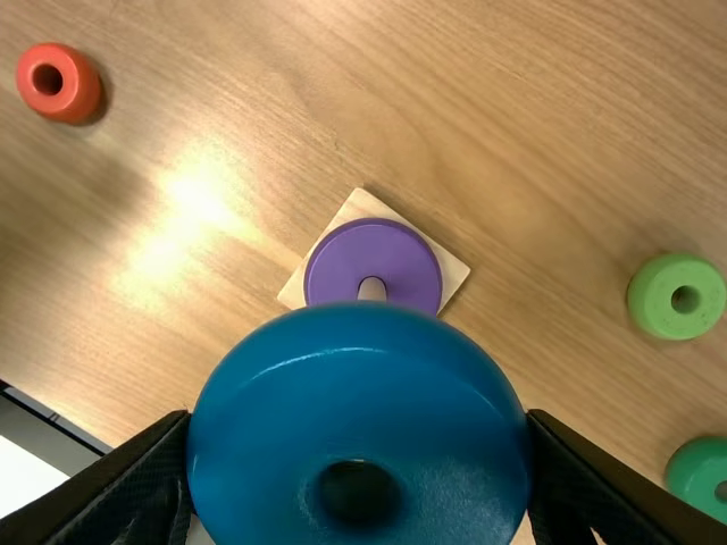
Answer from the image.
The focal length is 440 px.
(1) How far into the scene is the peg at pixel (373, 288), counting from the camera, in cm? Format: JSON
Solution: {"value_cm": 21.7}
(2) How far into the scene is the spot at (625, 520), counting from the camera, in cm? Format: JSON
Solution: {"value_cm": 5.3}
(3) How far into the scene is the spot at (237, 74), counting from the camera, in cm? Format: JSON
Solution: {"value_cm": 26.4}
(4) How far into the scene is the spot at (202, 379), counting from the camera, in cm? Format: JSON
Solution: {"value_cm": 29.5}
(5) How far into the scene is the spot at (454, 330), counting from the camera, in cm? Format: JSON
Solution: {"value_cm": 8.4}
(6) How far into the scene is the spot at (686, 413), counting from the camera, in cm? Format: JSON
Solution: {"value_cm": 29.1}
